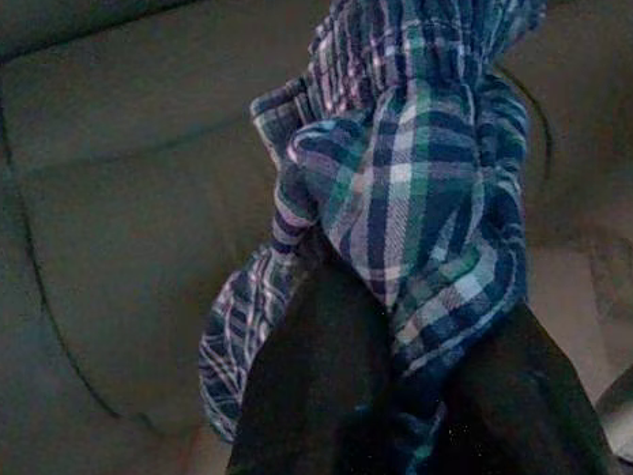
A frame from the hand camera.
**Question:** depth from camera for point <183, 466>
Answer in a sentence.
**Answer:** It's roughly 84.1 cm from the lens.

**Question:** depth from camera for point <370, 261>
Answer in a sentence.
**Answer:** It's roughly 6.8 cm from the lens.

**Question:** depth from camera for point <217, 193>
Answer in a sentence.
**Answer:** It's roughly 55.1 cm from the lens.

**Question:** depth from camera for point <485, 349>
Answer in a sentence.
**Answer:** It's roughly 6.4 cm from the lens.

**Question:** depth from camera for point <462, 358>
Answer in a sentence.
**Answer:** It's roughly 6.5 cm from the lens.

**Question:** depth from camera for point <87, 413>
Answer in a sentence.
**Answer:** It's roughly 52.2 cm from the lens.

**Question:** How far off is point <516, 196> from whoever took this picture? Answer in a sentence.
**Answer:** It's about 8.4 cm away.

